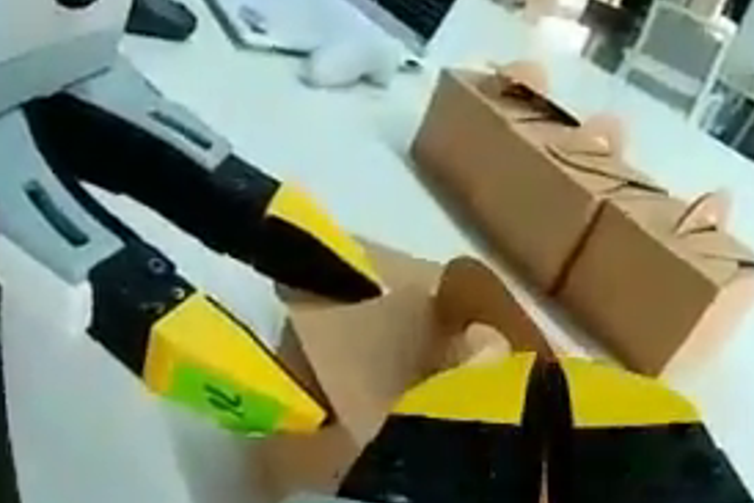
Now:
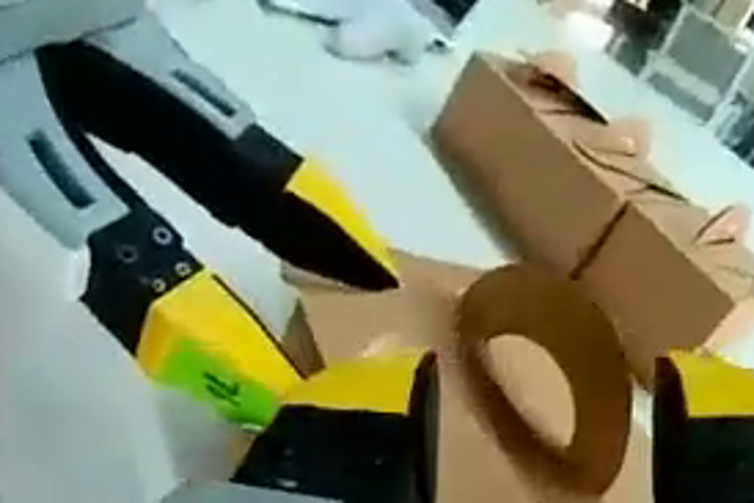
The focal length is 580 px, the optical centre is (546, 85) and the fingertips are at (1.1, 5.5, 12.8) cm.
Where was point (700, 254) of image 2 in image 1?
[680, 243]
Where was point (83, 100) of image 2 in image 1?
[71, 148]
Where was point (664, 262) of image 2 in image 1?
[646, 254]
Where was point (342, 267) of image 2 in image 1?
[329, 282]
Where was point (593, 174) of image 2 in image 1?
[567, 176]
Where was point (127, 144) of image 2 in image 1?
[117, 185]
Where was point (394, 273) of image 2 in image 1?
[379, 283]
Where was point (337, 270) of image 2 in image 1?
[324, 285]
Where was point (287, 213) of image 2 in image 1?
[271, 235]
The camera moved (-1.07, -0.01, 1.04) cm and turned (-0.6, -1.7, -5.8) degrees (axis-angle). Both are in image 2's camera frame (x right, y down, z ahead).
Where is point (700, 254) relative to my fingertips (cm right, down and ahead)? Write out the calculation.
Match in image 1: (680, 243)
Lens distortion: too large to triangulate
Estimated depth ≈ 33.3 cm
Right of the camera ≈ 9.4 cm
Down from the camera ≈ 10.3 cm
From the fingertips = (right, down, depth) − fingertips = (9.4, 10.3, 33.3) − (1.1, 5.5, 12.8) = (8.3, 4.8, 20.5) cm
If I closed now, would that point be between the fingertips? no
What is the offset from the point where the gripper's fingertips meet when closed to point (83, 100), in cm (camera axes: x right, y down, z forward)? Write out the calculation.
Match in image 1: (71, 148)
Lens distortion: too large to triangulate
Estimated depth ≈ 14.3 cm
Right of the camera ≈ -14.9 cm
Down from the camera ≈ 0.5 cm
From the fingertips = (right, down, depth) − fingertips = (-14.9, 0.5, 14.3) − (1.1, 5.5, 12.8) = (-16.0, -5.0, 1.5) cm
If I closed now, would that point be between the fingertips? no
